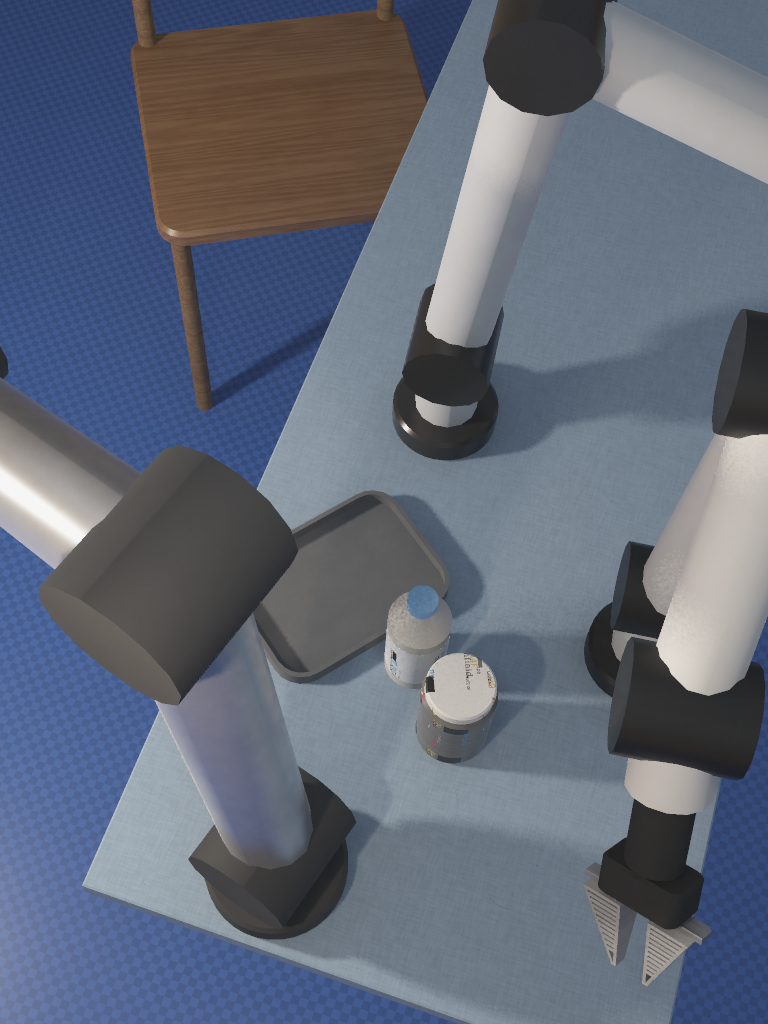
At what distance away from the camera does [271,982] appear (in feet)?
5.978

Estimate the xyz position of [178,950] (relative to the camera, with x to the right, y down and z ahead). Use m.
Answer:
(-0.287, 0.613, 1.839)

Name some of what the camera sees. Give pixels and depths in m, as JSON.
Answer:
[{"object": "bottle", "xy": [416, 635], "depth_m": 1.274}]

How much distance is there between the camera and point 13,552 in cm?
213.1

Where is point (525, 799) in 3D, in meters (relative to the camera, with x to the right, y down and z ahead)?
(0.142, 0.289, 1.320)

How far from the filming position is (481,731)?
1.269 m

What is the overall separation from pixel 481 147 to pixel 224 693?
55.0 cm

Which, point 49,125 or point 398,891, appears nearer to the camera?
point 398,891

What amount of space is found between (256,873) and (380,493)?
0.484m

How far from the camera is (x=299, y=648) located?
4.555ft

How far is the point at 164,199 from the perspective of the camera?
1.904m

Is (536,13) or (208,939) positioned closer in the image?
(536,13)

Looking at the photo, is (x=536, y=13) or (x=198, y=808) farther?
(x=198, y=808)

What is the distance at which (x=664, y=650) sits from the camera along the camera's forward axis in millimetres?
937

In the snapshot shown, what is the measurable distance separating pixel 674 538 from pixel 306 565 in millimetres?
466

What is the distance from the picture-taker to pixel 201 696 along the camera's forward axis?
83.6 cm

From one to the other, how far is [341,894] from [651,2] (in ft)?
4.413

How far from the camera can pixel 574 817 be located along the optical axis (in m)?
1.313
